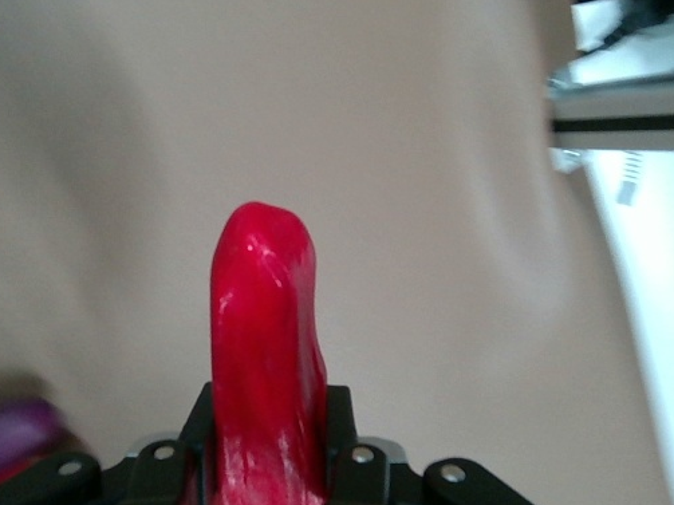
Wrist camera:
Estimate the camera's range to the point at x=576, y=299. 0.448 metres
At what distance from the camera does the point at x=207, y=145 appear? 0.315 metres
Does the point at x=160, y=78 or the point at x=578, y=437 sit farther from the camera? The point at x=578, y=437
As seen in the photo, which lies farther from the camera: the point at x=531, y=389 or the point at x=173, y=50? The point at x=531, y=389
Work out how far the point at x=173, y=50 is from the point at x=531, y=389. 0.382 metres
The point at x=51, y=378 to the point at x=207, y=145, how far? 0.172 metres
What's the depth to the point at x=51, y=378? 0.308 metres
